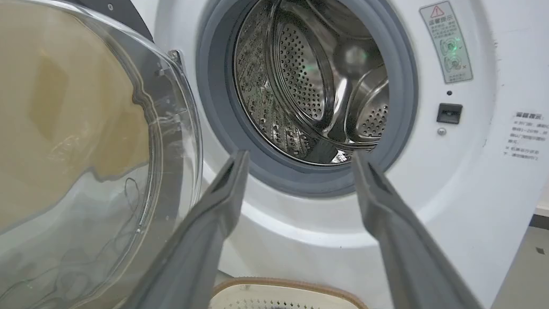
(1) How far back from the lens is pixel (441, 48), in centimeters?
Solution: 24.4
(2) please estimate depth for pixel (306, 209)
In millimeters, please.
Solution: 444
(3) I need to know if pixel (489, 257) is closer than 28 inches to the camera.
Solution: yes
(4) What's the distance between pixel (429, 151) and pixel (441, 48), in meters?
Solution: 0.116
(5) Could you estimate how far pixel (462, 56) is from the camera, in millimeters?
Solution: 237
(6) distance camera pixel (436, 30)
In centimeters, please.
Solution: 24.0
